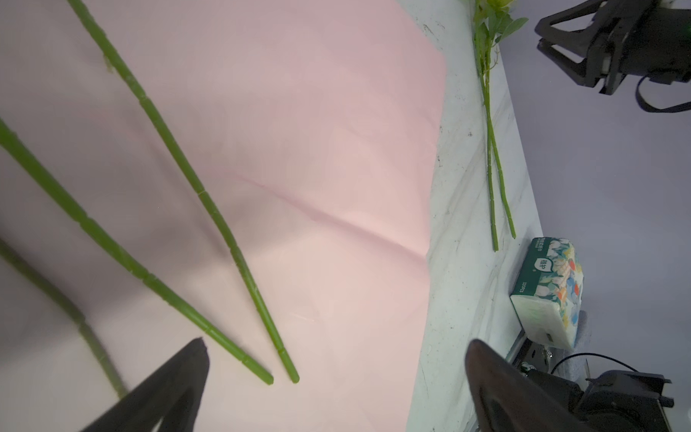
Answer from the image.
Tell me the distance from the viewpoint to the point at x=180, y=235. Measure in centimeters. Approximately 15.2 cm.
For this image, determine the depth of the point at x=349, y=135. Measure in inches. Approximately 9.4 in.
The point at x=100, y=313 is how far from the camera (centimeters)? Approximately 12.9 cm.
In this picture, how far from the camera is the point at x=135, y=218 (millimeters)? Approximately 140 mm.
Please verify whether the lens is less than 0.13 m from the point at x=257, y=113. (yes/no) No.
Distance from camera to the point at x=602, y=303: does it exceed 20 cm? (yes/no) Yes.
